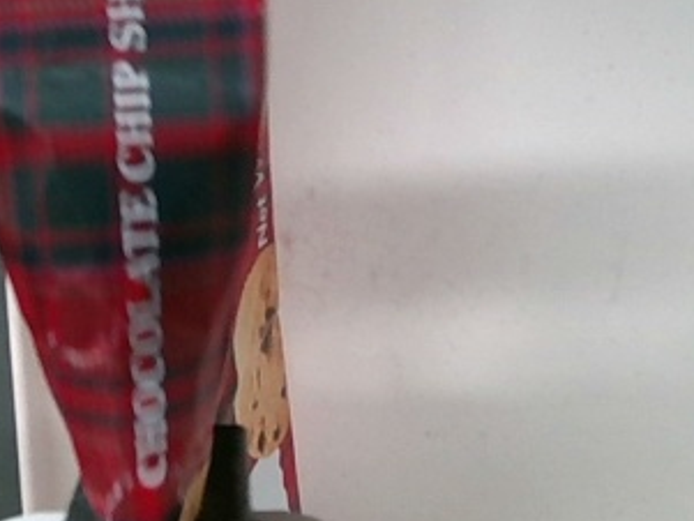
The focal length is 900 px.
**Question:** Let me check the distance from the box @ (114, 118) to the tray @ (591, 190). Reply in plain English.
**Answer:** I get 162 mm.

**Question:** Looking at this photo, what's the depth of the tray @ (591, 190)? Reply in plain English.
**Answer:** It's 227 mm away.

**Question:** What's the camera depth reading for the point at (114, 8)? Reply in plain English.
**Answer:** The point at (114, 8) sits about 85 mm away.

